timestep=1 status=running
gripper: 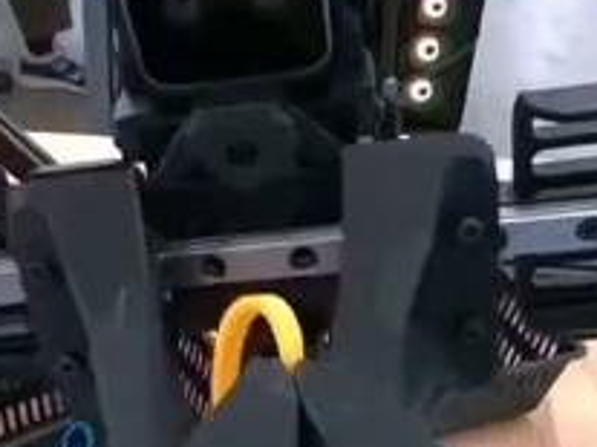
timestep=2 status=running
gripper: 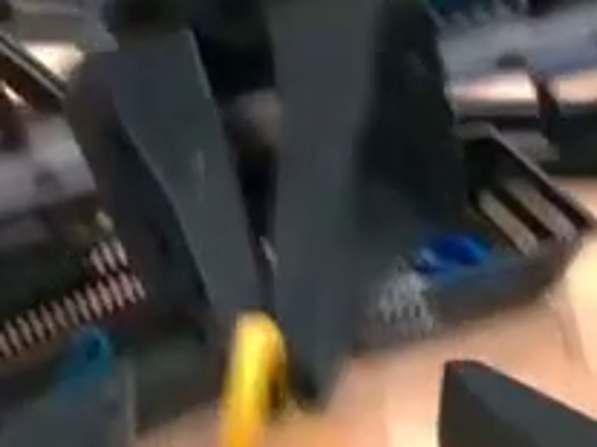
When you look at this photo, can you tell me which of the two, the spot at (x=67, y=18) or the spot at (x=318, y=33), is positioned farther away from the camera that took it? the spot at (x=67, y=18)
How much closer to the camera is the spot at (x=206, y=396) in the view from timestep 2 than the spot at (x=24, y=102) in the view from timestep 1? 206cm
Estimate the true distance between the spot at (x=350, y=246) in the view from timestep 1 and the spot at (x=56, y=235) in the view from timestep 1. roughly 6cm
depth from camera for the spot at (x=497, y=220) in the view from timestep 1 roughly 19cm
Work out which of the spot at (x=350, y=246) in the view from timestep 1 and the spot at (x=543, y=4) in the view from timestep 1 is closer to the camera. the spot at (x=350, y=246) in the view from timestep 1
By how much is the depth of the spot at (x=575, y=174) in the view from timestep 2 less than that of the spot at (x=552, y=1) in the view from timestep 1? 303cm
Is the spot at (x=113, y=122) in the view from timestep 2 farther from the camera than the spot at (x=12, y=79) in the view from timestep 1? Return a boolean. false
